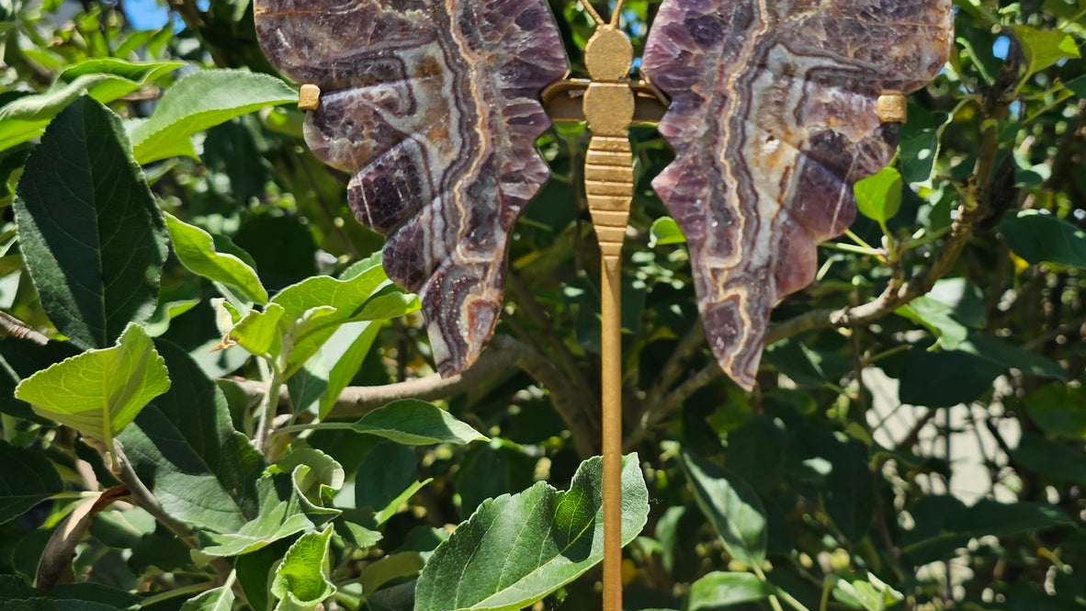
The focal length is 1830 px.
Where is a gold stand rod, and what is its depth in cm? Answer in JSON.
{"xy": [611, 446], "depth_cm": 45.8}
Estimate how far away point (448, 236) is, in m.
0.47
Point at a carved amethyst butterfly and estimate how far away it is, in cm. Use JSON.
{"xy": [494, 56], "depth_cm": 46.8}
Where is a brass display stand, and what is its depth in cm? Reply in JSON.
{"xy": [609, 217], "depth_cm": 46.3}
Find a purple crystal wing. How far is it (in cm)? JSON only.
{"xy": [797, 68], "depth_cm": 47.1}
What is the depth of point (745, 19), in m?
0.47
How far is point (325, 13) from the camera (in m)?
0.47
